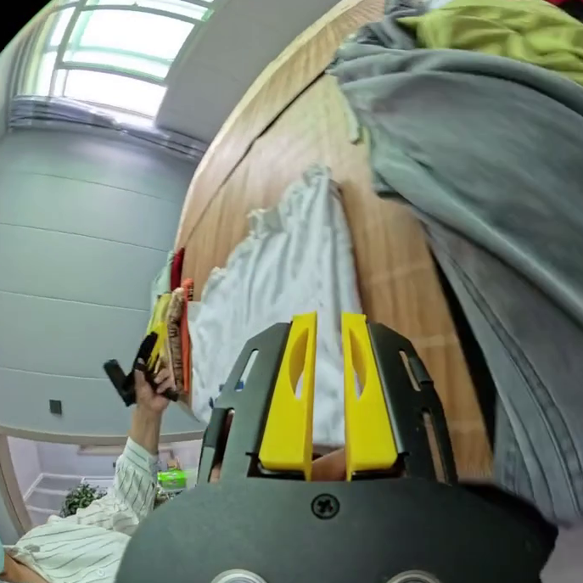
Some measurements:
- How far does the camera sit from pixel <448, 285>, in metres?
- roughly 0.16 m
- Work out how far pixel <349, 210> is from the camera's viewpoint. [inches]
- roughly 11 in
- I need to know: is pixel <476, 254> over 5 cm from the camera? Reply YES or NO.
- YES
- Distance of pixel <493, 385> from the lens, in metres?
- roughly 0.11 m
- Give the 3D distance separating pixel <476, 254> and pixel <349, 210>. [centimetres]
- roughly 19 cm
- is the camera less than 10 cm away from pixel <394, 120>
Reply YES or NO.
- NO
